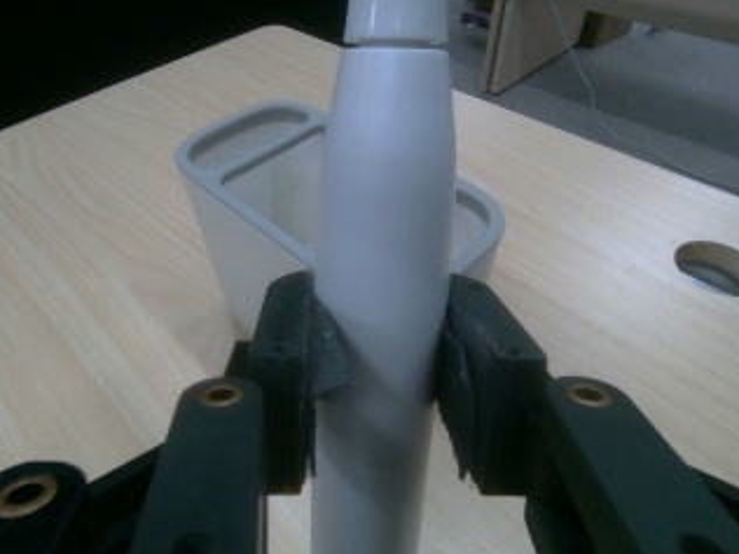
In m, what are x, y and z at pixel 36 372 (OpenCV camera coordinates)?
(-0.194, 0.056, 0.279)

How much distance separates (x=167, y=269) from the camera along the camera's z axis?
13.22 inches

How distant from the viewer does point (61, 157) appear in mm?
425

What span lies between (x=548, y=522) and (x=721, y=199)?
40.8cm

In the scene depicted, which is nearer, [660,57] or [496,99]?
[496,99]

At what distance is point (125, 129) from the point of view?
45.6 cm

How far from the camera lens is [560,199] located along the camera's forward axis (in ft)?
1.287

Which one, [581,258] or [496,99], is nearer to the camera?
[581,258]

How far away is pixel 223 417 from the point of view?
0.207 feet

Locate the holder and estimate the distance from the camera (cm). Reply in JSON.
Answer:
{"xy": [235, 232], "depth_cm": 21.9}

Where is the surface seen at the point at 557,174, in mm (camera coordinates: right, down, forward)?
(147, -81, 413)

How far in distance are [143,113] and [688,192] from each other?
47.3 cm

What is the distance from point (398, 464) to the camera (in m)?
0.095

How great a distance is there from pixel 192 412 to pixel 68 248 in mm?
347

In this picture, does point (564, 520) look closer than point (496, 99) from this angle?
Yes

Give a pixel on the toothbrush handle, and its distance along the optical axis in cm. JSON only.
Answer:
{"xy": [382, 267], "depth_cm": 8.4}

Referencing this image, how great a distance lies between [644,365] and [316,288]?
0.262 m

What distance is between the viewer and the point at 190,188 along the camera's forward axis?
0.743 feet

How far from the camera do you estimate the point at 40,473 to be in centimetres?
5.7
